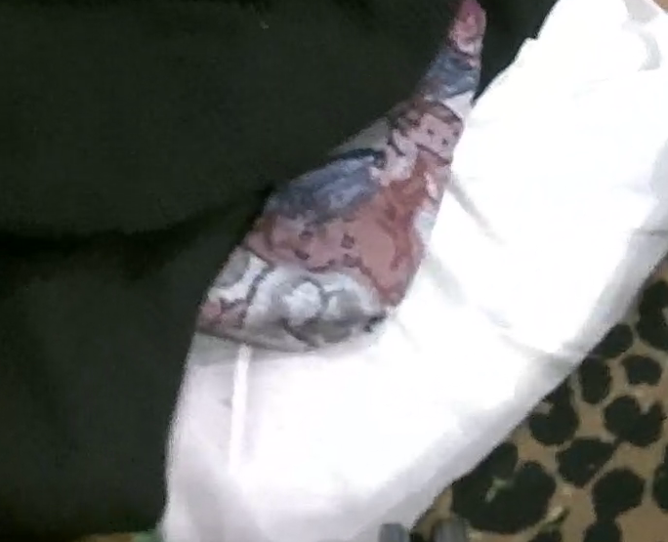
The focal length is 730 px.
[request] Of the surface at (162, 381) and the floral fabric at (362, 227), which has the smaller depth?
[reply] surface at (162, 381)
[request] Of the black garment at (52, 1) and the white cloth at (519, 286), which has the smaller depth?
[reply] black garment
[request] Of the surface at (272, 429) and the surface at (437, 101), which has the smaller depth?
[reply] surface at (272, 429)
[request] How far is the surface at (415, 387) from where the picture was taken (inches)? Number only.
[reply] 7.2
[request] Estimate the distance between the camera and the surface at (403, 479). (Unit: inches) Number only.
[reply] 6.8
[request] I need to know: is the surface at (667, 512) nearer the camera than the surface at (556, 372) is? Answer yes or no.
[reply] yes
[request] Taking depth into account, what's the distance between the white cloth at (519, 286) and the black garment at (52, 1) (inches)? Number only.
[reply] 6.1
